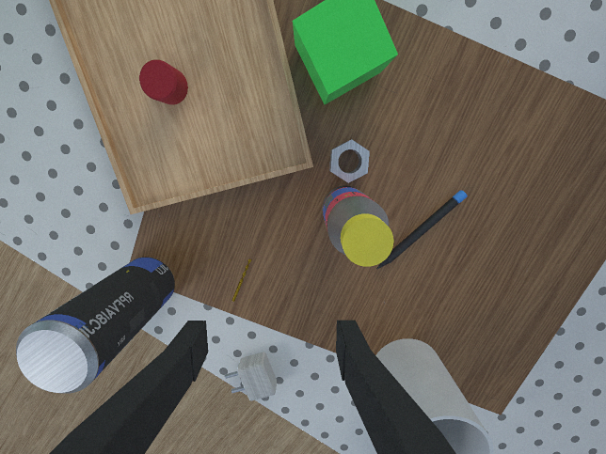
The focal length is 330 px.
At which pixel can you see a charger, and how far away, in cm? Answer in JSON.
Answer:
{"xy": [255, 376], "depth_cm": 32.8}

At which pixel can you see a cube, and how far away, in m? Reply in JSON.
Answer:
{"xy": [343, 40], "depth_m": 0.230}

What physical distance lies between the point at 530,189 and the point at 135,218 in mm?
373

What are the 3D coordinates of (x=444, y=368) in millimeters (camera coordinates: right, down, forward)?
(132, 133, 308)

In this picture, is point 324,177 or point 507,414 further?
point 507,414

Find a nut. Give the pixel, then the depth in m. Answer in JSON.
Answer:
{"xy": [360, 164], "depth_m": 0.287}

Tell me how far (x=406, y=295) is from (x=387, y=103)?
0.185m

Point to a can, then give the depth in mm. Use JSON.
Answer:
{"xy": [93, 327], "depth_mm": 208}

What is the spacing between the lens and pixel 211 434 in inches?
57.64

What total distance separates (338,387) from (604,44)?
15.64 inches

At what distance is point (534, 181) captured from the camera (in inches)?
11.98

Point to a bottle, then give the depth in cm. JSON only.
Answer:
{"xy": [358, 227], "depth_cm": 19.2}

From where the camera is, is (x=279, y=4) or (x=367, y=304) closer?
(x=279, y=4)

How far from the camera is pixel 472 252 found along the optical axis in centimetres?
32.0

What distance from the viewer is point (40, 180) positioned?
30.9 centimetres

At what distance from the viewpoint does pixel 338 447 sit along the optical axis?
0.375 m

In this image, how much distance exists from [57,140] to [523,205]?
0.438 meters

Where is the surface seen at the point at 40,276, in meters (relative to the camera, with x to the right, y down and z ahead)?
(-1.067, 0.203, 1.298)

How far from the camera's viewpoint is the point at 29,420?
4.788 feet

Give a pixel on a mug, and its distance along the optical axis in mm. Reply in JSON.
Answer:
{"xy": [439, 400], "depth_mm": 257}

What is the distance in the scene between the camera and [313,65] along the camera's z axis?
0.235 metres

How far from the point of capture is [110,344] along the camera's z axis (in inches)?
8.54
